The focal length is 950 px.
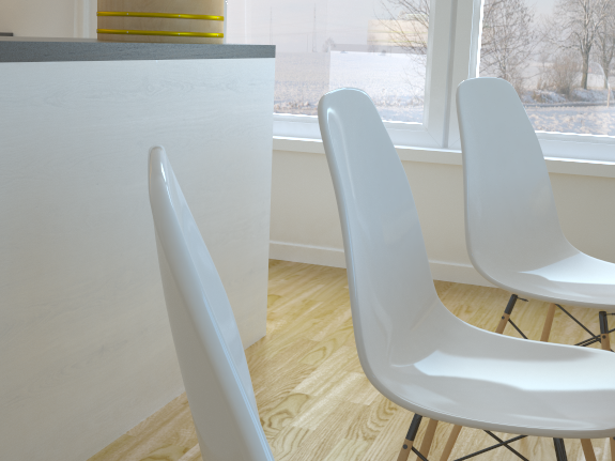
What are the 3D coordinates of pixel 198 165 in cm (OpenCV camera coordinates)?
(-30, -18, 255)

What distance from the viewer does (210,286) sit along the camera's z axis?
759 mm

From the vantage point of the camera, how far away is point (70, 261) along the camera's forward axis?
203cm

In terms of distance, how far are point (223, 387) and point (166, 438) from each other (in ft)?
6.28

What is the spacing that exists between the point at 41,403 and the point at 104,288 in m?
0.31

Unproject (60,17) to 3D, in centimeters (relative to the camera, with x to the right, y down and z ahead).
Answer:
(-116, -100, 441)

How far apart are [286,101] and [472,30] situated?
0.87 metres

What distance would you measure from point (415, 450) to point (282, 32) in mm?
2964

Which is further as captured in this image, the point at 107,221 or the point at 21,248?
the point at 107,221

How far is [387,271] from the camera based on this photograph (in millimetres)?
1574

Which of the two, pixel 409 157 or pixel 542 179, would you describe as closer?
pixel 542 179

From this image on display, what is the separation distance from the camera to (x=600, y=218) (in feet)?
12.2

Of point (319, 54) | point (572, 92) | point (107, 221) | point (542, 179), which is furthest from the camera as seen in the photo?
point (319, 54)

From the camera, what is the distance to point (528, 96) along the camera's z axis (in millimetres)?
3810

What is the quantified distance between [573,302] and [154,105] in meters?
1.08

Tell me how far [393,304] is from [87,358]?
2.86 feet

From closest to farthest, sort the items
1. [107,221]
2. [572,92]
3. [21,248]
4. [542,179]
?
[21,248] < [107,221] < [542,179] < [572,92]

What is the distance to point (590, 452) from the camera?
158 cm

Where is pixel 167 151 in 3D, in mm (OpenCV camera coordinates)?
(-354, -200, 2381)

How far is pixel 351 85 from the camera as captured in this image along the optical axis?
406 cm

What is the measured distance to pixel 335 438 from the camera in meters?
2.37

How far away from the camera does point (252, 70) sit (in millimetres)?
2820
